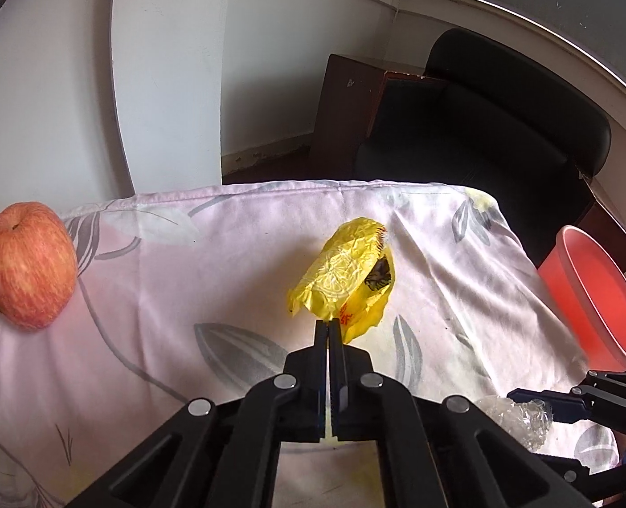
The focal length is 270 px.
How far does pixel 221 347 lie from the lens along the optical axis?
141 mm

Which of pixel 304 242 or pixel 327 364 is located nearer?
pixel 327 364

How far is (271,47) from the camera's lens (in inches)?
31.46

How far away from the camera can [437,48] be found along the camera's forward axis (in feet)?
2.55

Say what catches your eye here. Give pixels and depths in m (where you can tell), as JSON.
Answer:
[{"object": "brown cabinet", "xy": [344, 103], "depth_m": 0.651}, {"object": "table", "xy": [174, 259], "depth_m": 0.172}, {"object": "red apple", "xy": [27, 264]}, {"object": "black chair", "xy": [486, 134], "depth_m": 0.764}, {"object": "red plastic bin", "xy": [597, 286]}, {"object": "crumpled yellow snack wrapper", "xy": [347, 268], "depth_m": 0.147}]

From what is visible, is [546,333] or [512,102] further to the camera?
[512,102]

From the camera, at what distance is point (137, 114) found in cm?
47.7

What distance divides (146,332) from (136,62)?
58.8 centimetres

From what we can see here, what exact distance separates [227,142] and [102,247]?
959 millimetres

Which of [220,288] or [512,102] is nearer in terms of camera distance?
[220,288]

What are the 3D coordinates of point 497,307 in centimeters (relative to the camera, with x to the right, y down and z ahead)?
(15.0, 4.4, 18.4)

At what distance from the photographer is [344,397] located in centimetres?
7.3

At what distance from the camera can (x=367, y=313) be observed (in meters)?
0.14

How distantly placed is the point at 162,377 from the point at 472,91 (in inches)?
45.29

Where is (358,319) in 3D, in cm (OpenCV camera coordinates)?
(2.4, 3.4, 13.9)

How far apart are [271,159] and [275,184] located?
1.02m

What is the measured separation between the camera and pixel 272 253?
189mm

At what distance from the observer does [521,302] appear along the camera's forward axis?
18.7 cm
